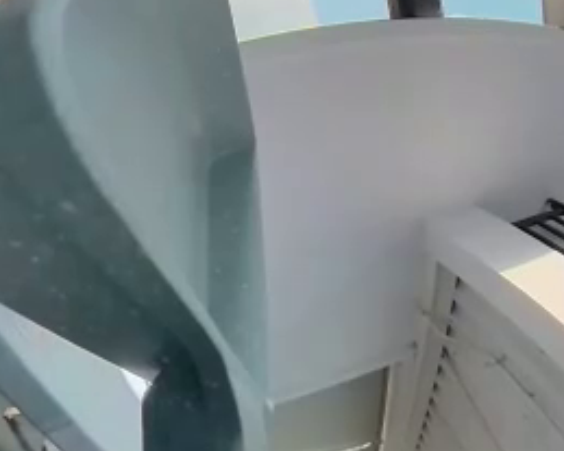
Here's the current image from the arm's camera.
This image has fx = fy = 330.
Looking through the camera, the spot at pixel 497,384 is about 197.7 centimeters away.
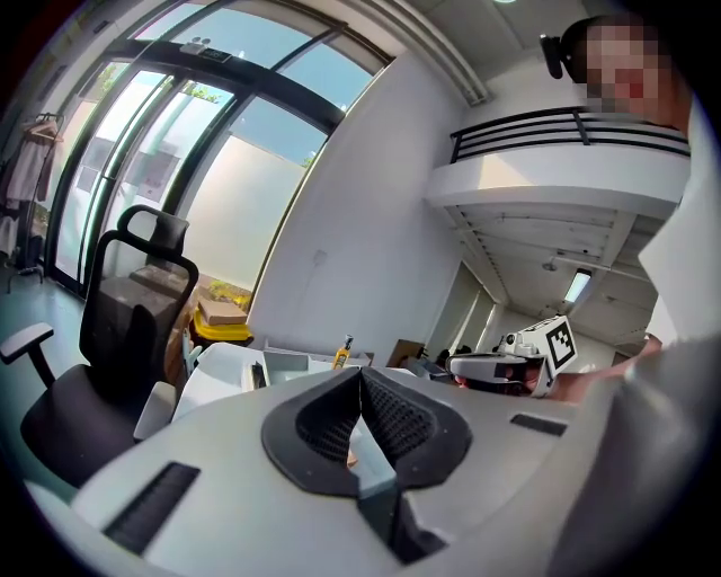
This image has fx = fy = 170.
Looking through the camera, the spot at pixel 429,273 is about 212.3 centimeters away.
